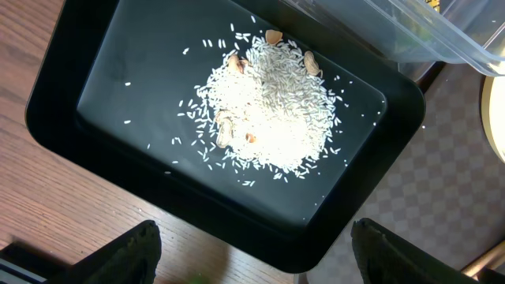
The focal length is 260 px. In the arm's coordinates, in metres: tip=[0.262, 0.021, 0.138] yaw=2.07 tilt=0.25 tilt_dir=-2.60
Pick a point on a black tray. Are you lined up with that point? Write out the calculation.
Black tray: at (274, 218)
Where the gripper would land: (255, 147)
Gap right in the image ~ 0.020 m
Gap up in the image ~ -0.072 m
Image right, in the arm's axes = (cos(yaw), sin(yaw)) = (cos(2.07), sin(2.07)) = (-0.479, 0.878)
Image up, in the arm's axes = (-sin(yaw), cos(yaw)) = (-0.878, -0.479)
Move = gap right * image right + gap up * image up = 0.020 * (-0.479, 0.878) + (-0.072) * (-0.878, -0.479) = (0.054, 0.052) m
New position = tip + move = (0.262, 0.021) + (0.054, 0.052) = (0.316, 0.073) m
Distance to move = sqrt(0.054**2 + 0.052**2) = 0.075 m
Lined up (within 0.02 m)? 0.075 >= 0.02, so no
